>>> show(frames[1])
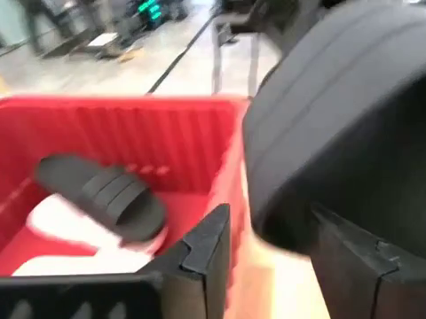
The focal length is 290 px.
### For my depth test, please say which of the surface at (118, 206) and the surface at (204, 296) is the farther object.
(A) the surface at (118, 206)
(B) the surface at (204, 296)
A

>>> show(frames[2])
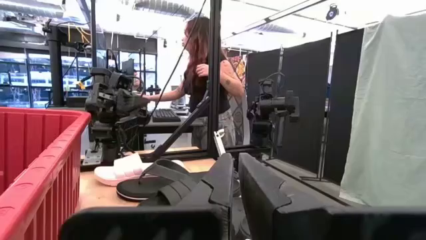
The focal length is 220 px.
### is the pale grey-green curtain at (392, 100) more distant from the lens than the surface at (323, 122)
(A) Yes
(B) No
B

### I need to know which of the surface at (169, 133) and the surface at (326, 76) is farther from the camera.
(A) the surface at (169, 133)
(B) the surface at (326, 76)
B

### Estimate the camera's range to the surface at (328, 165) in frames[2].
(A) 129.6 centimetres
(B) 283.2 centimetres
B

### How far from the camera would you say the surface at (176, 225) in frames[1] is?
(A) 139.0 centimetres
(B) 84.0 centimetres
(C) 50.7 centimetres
C

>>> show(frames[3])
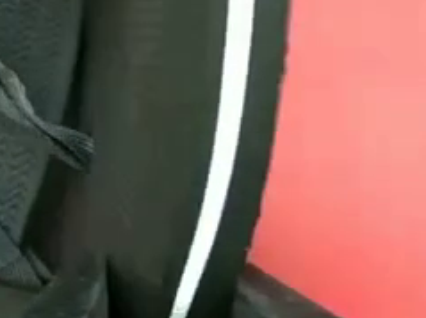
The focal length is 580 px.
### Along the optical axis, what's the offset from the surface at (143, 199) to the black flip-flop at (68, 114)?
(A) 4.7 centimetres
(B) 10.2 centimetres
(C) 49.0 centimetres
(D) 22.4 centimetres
A

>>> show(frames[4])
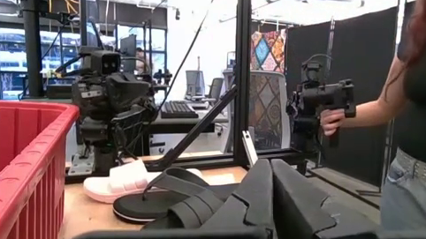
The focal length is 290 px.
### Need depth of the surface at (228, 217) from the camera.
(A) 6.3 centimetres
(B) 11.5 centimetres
A

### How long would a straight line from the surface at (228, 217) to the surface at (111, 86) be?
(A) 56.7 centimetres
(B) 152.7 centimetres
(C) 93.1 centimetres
A

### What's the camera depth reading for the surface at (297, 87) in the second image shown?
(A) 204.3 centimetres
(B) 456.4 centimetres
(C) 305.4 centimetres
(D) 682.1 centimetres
C

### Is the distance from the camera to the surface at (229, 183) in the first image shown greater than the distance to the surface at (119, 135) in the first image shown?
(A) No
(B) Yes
A

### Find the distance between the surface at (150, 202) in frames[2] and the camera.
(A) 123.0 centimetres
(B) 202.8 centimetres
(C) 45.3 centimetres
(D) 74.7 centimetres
C

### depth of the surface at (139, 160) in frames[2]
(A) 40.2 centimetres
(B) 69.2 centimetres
B

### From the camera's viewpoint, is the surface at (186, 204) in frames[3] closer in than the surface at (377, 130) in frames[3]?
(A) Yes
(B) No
A

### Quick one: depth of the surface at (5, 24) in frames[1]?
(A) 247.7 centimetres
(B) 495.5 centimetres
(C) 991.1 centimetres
B

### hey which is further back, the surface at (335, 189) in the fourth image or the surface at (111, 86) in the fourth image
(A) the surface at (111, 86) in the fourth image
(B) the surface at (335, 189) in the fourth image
B

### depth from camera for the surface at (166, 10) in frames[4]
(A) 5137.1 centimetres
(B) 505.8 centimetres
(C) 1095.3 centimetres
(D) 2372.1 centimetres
B

